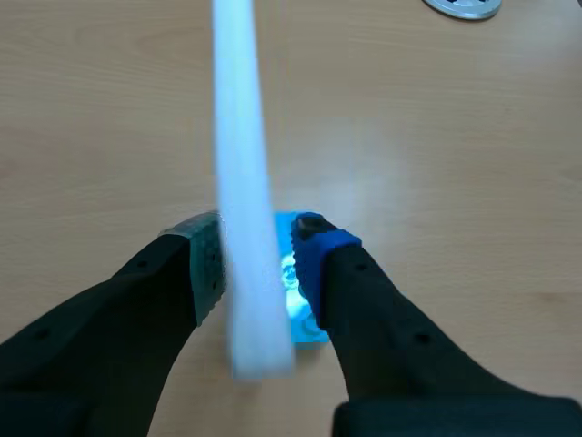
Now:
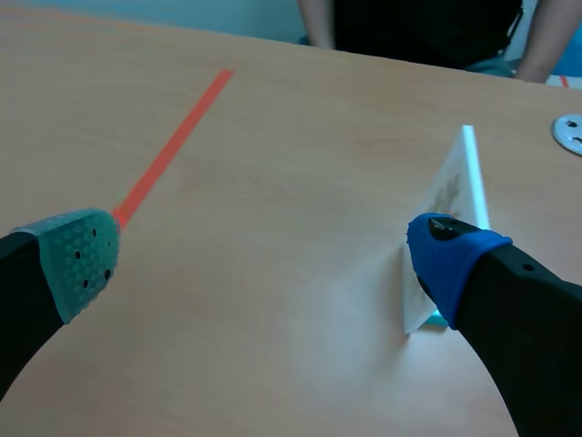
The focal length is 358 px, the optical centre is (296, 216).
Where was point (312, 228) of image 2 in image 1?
[60, 223]
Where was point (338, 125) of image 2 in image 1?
[93, 17]
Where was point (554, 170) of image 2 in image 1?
[428, 48]
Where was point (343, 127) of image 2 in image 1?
[102, 21]
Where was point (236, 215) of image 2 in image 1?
out of view
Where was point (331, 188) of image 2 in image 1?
[91, 135]
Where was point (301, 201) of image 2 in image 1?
[32, 174]
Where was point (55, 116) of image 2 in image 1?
out of view
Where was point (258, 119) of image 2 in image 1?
out of view
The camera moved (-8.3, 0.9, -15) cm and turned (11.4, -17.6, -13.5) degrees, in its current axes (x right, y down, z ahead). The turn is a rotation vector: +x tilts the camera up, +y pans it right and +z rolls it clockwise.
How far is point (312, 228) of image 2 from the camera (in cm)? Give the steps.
In image 1: (60, 223)
Lens distortion: small
Without the rotation = (60, 223) rotated by (-11.4, 17.6, 13.5) degrees = (189, 252)
Parallax in x = 189 - 312 = -123 px
Pixels from centre = 189 - 296 = -107 px
Depth = (focal length · move right - pixels from centre · move ahead) / parallax = (358 · (-8.3) - (-107) · (-15)) / (-123) = (-2971.4 - 1605) / (-123) = -4576.4 / (-123) = 37.2 cm
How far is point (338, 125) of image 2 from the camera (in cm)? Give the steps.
In image 1: (93, 17)
Lens distortion: small
Without the rotation = (93, 17) rotated by (-11.4, 17.6, 13.5) degrees = (264, 93)
Parallax in x = 264 - 338 = -74 px
Pixels from centre = 264 - 296 = -32 px
Depth = (focal length · move right - pixels from centre · move ahead) / parallax = (358 · (-8.3) - (-32) · (-15)) / (-74) = (-2971.4 - 480) / (-74) = -3451.4 / (-74) = 46.6 cm
